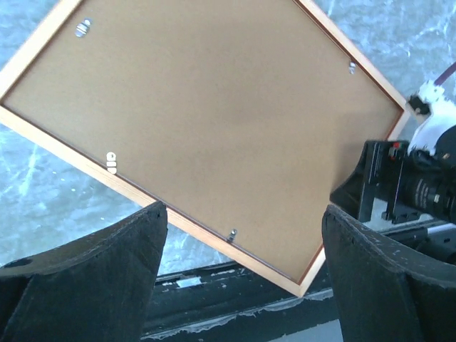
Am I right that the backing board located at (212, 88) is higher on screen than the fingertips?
Yep

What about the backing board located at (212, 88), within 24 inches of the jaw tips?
Yep

